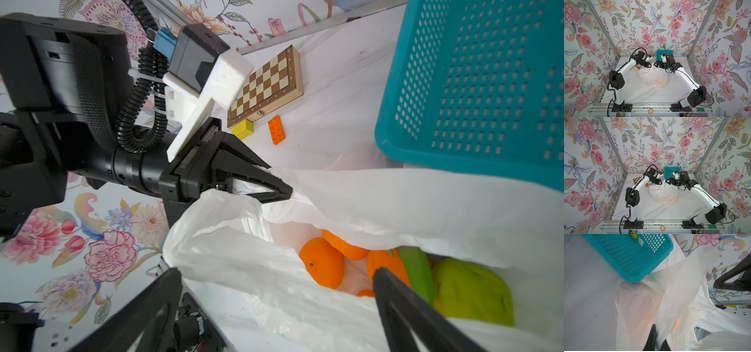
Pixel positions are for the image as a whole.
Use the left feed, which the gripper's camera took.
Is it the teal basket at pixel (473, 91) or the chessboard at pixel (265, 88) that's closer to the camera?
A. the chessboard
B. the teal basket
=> B
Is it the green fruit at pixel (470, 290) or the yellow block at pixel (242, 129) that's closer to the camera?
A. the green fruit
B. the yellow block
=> A
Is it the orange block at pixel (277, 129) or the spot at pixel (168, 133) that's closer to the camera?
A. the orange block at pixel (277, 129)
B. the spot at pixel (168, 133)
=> B
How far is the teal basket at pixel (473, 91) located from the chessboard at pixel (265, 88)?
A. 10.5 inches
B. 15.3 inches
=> B
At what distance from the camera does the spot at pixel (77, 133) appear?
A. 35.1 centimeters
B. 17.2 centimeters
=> B
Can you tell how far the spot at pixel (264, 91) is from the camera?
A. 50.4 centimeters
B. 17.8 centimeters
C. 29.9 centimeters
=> A
